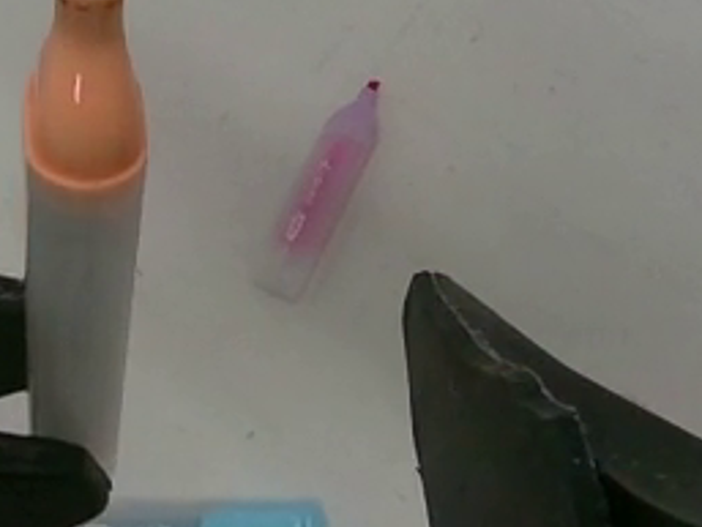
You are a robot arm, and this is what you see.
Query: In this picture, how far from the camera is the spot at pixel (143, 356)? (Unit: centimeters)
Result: approx. 46.6 cm
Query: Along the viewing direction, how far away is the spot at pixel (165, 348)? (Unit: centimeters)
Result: approx. 46.4 cm
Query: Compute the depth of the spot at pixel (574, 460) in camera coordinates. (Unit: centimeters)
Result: approx. 8.8 cm
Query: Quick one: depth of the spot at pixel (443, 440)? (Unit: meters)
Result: approx. 0.131 m
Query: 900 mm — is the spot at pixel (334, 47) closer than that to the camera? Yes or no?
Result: yes
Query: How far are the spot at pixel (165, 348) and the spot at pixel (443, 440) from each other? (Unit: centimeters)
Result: approx. 34.6 cm
